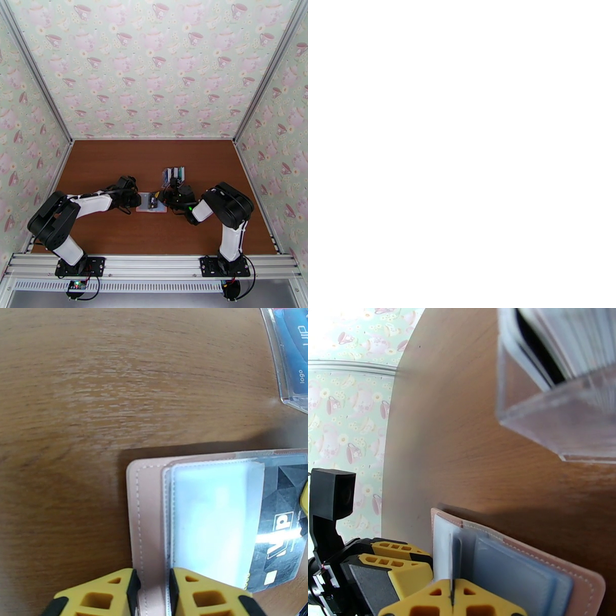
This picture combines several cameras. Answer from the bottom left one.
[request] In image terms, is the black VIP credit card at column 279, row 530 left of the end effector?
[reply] No.
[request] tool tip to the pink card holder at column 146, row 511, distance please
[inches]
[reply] 1.3 inches.
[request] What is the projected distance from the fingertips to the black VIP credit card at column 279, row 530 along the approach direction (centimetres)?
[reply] 1.6 centimetres.
